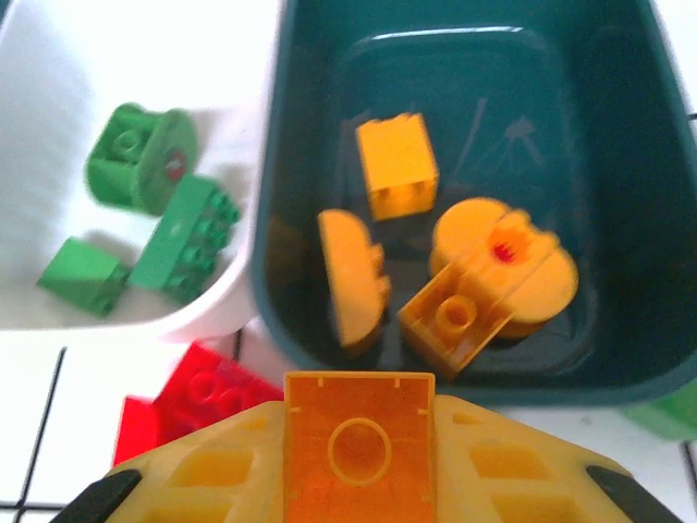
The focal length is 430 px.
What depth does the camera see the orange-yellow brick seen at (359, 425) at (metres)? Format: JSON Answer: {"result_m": 0.082}
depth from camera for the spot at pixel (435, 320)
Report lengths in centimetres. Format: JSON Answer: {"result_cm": 16.9}
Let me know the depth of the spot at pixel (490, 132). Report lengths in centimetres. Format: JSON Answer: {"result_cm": 24.2}
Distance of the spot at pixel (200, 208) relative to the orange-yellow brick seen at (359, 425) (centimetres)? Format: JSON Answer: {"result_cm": 16.3}
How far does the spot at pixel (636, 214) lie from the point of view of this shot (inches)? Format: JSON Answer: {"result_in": 7.1}
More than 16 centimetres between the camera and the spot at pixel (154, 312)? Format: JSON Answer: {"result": true}
